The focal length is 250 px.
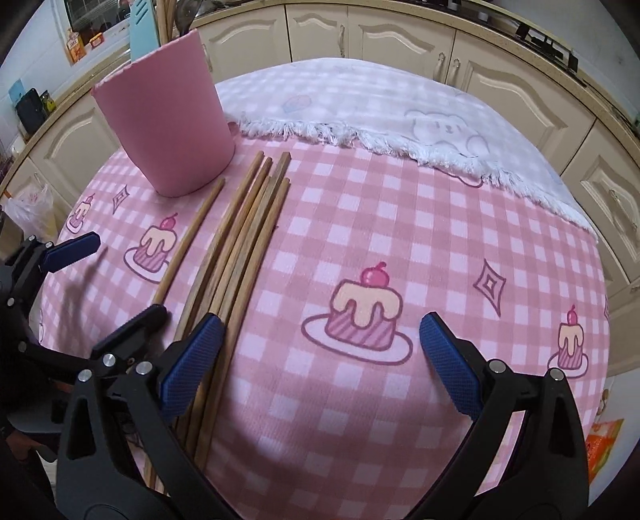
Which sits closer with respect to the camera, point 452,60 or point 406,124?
point 406,124

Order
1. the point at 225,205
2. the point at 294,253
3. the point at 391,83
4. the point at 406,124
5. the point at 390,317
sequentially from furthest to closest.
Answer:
the point at 391,83 > the point at 406,124 > the point at 225,205 > the point at 294,253 > the point at 390,317

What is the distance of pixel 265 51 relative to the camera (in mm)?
859

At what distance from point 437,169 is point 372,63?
21.5 cm

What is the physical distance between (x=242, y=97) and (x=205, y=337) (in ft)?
0.815

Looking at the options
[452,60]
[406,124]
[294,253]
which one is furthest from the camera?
[452,60]

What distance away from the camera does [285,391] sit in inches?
3.98

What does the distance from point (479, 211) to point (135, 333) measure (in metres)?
0.222

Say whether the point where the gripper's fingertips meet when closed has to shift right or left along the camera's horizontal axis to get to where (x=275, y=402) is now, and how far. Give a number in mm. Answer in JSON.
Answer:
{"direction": "left", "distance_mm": 23}

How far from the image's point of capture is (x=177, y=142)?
0.130m

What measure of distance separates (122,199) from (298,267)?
0.186m

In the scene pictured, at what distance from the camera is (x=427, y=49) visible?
1.572ft

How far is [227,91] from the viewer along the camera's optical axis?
0.248 meters

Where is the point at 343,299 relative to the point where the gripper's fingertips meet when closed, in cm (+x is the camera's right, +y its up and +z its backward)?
(1.0, 1.0, 0.7)

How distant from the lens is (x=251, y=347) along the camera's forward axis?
0.112m

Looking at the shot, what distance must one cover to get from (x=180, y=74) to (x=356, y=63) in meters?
0.256

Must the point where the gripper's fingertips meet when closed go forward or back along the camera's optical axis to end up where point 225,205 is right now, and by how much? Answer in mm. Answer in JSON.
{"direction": "forward", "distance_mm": 28}

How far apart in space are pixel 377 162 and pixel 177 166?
0.142 meters

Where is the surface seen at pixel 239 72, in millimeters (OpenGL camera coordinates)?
(-375, 785, -866)

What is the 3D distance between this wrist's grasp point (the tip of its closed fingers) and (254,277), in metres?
0.043

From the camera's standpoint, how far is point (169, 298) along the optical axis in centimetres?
12.6

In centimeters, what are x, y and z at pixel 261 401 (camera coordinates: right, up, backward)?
(-2.9, -7.4, -9.9)

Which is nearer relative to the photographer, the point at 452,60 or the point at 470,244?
the point at 470,244

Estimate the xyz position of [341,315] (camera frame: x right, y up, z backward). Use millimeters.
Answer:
(9, -34, -119)

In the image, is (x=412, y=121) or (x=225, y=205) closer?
(x=225, y=205)

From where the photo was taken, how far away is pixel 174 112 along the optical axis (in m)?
0.113

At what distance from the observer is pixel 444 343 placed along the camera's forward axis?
0.281 feet
